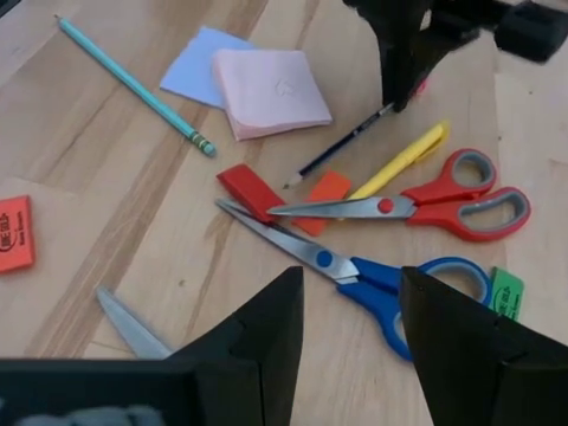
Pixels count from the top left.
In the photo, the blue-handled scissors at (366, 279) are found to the right of the gripper.
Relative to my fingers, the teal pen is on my left.
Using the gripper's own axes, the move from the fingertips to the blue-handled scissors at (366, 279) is 2 cm to the right, 6 cm down and 11 cm forward.
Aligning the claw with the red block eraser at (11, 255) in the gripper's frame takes 17 cm to the left and 4 cm down.
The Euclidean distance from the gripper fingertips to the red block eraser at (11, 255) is 20 cm.
